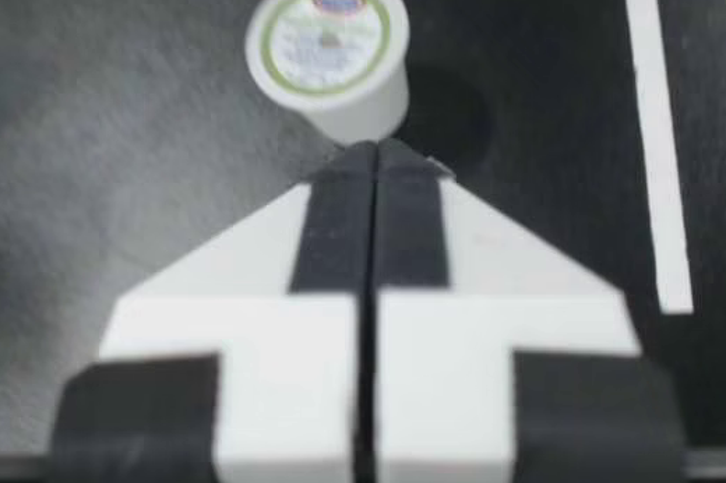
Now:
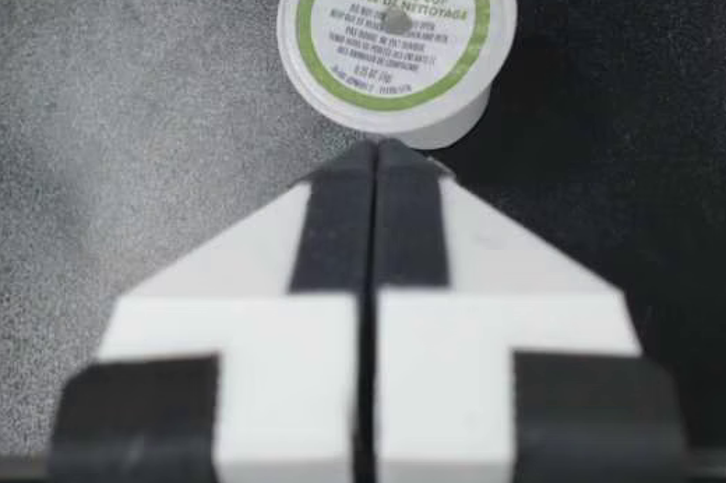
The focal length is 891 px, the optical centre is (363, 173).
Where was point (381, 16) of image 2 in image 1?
[318, 37]
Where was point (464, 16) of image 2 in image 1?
[373, 33]
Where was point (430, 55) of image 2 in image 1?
[351, 59]
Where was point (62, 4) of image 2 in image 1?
[94, 65]
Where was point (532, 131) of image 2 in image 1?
[438, 130]
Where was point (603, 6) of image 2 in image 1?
[487, 42]
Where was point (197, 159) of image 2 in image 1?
[193, 166]
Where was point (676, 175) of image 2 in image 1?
[542, 152]
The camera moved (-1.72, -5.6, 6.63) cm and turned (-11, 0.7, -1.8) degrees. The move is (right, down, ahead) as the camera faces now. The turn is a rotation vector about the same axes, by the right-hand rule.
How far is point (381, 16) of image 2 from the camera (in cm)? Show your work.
Same point in image 1: (318, 37)
Lens distortion: small
With the camera's turn undone = (318, 37) rotated by (11, -0.7, 1.8) degrees = (312, -147)
Disparity in y = -147 − 16 = -163 px
Pixels from centre = -147 − 173 = -320 px
Depth = (focal length × move down − pixels from centre × move ahead) ÷ disparity = (891 × (-5.6) − (-320) × 6.63) ÷ (-163) = (-4989.6 − (-2121.6)) ÷ (-163) = -2868 ÷ (-163) = 17.6 cm
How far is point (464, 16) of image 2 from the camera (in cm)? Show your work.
Same point in image 1: (373, 33)
Lens distortion: small
With the camera's turn undone = (373, 33) rotated by (11, -0.7, 1.8) degrees = (370, -150)
Disparity in y = -150 − 16 = -166 px
Pixels from centre = -150 − 173 = -323 px
Depth = (focal length × move down − pixels from centre × move ahead) ÷ disparity = (891 × (-5.6) − (-323) × 6.63) ÷ (-166) = (-4989.6 − (-2141.49)) ÷ (-166) = -2848.11 ÷ (-166) = 17.2 cm
